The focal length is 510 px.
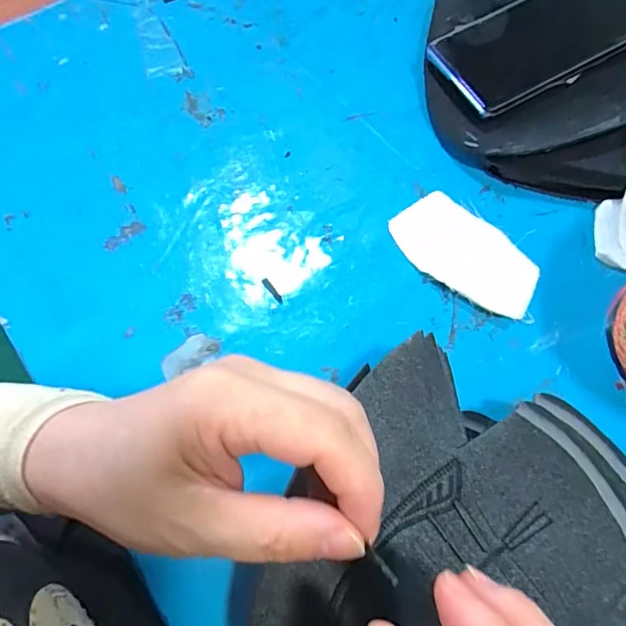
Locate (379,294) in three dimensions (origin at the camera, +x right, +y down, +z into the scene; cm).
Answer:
(4.3, -1.1, 32.5)

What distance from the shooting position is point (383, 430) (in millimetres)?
240

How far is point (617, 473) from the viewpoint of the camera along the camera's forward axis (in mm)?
237

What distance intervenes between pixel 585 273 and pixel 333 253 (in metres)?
0.16

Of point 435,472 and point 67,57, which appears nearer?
point 435,472

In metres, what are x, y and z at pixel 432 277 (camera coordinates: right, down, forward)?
(0.077, -0.022, 0.323)

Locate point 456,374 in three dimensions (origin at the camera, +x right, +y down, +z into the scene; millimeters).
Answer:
(88, 38, 303)

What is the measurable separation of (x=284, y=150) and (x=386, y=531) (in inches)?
10.27

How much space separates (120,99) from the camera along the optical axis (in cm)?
38.9

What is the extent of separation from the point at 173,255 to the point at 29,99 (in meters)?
0.17

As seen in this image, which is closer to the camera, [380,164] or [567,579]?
[567,579]

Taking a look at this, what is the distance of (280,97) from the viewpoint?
38.4 cm

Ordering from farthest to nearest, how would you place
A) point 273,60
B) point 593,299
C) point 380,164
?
point 273,60 > point 380,164 > point 593,299

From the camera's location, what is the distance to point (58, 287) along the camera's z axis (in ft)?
1.09

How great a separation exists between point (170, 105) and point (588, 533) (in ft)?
1.24

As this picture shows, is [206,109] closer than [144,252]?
No

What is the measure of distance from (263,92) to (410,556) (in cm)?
32.7

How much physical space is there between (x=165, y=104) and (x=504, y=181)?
0.810 feet

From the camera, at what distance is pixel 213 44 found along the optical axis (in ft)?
1.33

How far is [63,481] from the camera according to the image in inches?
6.95

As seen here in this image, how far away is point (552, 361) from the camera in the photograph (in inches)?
11.84

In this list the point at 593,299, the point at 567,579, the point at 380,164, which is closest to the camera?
the point at 567,579

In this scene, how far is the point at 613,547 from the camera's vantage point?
220mm
